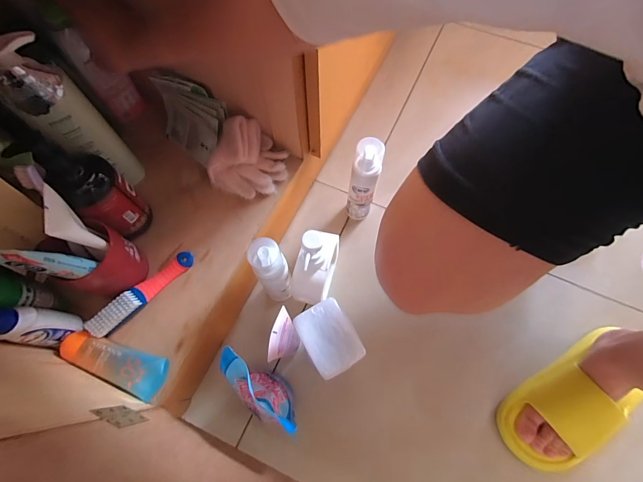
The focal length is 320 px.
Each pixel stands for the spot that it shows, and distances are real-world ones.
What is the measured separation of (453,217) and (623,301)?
478 millimetres

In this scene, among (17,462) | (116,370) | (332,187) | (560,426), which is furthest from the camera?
(332,187)

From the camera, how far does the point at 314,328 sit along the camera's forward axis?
0.367m

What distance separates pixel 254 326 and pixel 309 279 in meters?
0.139

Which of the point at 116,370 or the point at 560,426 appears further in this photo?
the point at 560,426

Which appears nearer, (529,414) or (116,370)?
(116,370)

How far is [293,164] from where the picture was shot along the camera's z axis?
534 millimetres

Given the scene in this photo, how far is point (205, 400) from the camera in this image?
521mm

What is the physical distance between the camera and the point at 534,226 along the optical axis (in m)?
0.314

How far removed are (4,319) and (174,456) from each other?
0.240 metres

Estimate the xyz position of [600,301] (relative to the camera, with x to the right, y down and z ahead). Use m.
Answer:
(0.510, 0.110, 0.586)

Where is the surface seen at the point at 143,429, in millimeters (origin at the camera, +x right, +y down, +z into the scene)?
(-178, 189, 321)

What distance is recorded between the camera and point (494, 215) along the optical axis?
1.047 ft

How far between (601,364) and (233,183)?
1.925 ft

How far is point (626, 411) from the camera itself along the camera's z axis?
18.50 inches

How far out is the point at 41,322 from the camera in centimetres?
37.7

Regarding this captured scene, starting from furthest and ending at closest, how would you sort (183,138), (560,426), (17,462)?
1. (183,138)
2. (560,426)
3. (17,462)

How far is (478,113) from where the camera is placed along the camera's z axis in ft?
1.200

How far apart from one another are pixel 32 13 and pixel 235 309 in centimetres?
49.7

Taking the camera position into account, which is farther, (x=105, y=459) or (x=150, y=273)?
(x=150, y=273)

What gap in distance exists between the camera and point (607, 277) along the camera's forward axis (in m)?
0.589

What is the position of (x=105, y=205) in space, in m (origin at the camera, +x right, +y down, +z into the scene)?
(-0.268, -0.045, 0.398)

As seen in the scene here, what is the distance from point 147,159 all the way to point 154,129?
6.2 cm
